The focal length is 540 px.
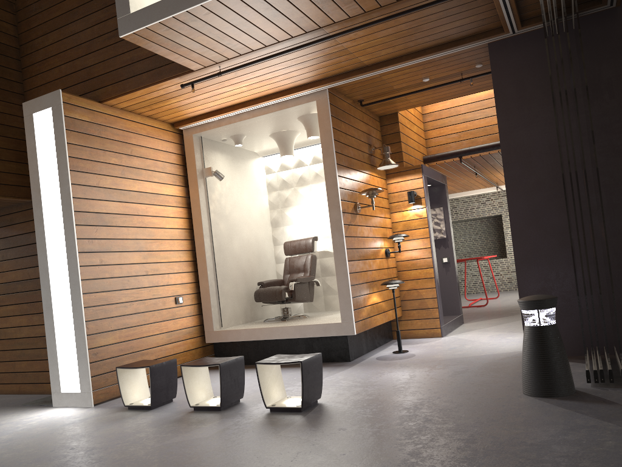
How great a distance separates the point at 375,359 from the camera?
6.00 meters

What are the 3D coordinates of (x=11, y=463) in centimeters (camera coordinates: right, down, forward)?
(-201, 136, 360)

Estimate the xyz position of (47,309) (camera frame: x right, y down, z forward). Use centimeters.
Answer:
(-264, 49, 539)

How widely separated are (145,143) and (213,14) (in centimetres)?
246

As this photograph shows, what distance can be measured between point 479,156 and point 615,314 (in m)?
4.87

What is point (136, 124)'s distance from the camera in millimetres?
6105

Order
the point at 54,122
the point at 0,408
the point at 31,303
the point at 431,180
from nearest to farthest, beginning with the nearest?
the point at 54,122, the point at 0,408, the point at 31,303, the point at 431,180

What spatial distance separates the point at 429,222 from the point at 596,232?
252 centimetres

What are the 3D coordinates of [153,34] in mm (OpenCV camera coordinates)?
(-1250, -1797, 4282)

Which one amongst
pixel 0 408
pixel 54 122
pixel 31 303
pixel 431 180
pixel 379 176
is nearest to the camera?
pixel 54 122

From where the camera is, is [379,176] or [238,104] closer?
[238,104]

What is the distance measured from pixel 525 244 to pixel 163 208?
3999mm

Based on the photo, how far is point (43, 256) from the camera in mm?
5393

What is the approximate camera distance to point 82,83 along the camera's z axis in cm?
577

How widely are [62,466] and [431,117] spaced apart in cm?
711

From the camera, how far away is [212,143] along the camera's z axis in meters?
7.05

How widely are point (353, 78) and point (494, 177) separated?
5.97 meters

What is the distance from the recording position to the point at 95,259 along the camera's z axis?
17.6ft

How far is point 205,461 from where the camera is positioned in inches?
125

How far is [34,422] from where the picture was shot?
4751mm

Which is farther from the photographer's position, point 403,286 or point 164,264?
point 403,286

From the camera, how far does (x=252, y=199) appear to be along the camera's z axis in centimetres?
778

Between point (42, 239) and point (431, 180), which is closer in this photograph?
point (42, 239)
